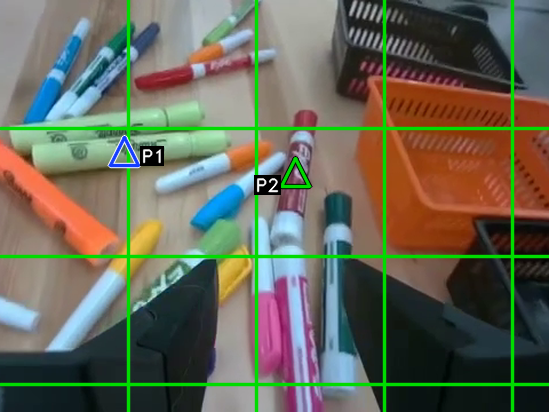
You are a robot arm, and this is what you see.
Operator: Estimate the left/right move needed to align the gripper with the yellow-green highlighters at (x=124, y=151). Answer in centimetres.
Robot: Left 8.3 cm
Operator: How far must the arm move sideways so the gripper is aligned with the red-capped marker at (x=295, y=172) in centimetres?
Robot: Right 2.2 cm
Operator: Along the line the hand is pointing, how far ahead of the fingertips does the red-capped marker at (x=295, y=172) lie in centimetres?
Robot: 13.5 cm
